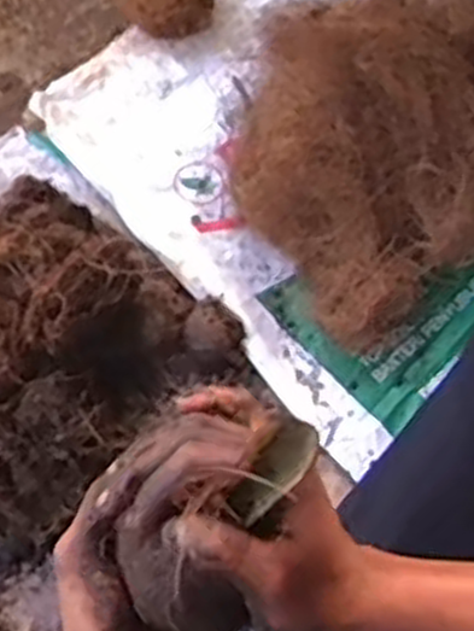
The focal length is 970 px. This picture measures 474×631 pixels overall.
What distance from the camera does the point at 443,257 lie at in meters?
0.77

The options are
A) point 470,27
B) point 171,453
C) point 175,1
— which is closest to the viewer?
point 171,453

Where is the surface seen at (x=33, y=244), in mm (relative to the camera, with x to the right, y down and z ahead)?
(-167, -59, 787)

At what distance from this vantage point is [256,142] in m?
0.80

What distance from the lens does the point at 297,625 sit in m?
0.42

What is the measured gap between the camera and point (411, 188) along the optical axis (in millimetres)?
767

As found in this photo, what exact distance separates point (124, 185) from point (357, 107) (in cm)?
22.2

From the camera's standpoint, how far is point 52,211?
2.648 feet

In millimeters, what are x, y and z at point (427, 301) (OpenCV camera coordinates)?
(157, -13, 806)

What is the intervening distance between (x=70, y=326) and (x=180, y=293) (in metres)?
0.12

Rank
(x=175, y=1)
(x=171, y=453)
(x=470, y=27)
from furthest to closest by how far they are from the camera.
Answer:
(x=175, y=1), (x=470, y=27), (x=171, y=453)

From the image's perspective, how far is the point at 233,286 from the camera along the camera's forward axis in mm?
822

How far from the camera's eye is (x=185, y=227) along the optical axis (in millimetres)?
839

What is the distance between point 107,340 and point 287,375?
0.15 meters

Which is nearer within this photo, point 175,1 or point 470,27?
point 470,27

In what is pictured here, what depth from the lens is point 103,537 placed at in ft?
1.48

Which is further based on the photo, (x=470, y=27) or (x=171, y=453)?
(x=470, y=27)

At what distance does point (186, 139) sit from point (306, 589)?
54.9 centimetres

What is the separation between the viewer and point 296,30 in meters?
0.79

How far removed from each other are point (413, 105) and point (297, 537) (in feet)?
1.43

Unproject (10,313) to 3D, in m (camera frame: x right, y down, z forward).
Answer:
(-0.180, -0.002, 0.763)

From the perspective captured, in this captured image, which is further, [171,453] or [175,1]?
[175,1]

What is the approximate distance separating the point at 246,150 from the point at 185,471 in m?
0.44
